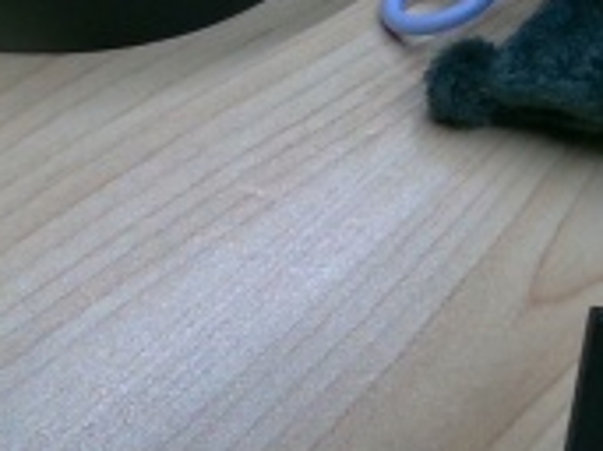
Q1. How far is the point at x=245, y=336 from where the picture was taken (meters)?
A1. 0.132

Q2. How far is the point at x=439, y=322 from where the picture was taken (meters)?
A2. 0.138

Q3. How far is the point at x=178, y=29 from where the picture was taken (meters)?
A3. 0.179

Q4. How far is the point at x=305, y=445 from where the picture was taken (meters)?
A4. 0.121

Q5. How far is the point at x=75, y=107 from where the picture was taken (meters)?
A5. 0.163

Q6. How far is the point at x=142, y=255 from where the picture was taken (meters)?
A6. 0.141

